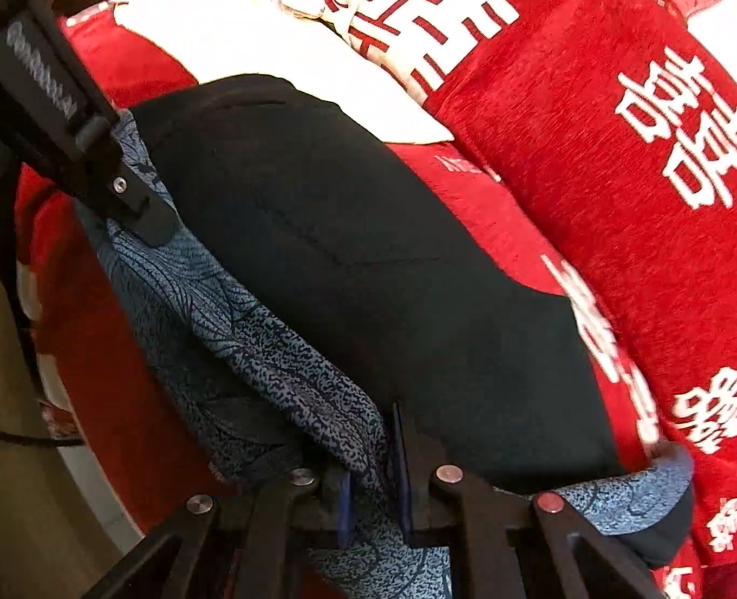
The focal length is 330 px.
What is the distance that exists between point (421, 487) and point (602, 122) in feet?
1.471

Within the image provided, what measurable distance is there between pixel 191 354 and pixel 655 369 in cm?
50.7

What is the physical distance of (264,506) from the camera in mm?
59

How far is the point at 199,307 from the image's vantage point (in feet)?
0.309

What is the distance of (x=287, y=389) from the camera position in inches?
3.40

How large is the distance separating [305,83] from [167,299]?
0.901 ft

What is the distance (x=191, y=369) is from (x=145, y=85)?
0.778 feet

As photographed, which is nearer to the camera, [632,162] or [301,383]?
[301,383]

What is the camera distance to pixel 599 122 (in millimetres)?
297

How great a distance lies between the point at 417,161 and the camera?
28.5 cm

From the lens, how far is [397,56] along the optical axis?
42.2 cm

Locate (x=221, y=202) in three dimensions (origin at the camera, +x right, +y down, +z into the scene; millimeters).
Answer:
(-56, -38, 115)

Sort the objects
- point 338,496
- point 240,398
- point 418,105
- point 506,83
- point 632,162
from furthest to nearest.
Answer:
point 418,105
point 506,83
point 632,162
point 240,398
point 338,496

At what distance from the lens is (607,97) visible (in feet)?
0.935

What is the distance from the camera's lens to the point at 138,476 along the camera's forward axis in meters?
0.077

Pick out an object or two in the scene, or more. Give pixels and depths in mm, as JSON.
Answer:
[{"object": "cream cloth", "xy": [283, 61], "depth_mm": 278}]

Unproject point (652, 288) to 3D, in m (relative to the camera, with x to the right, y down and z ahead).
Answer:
(0.353, -0.023, 0.303)

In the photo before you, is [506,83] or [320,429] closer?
[320,429]
